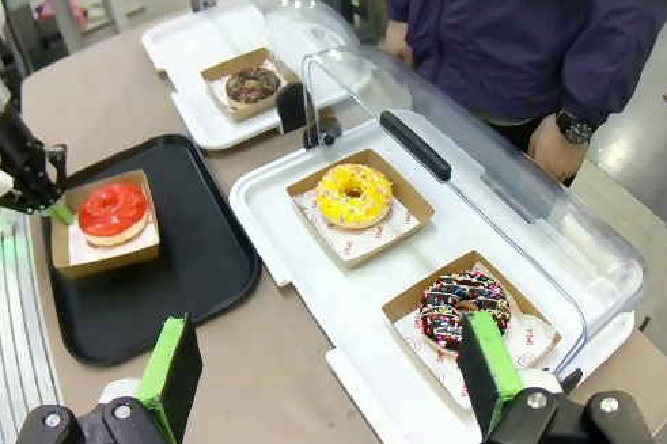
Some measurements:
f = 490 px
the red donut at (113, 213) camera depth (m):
0.546
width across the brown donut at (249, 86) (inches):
3.4
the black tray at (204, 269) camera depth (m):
0.568
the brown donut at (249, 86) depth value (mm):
778
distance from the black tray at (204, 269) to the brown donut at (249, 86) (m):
0.331
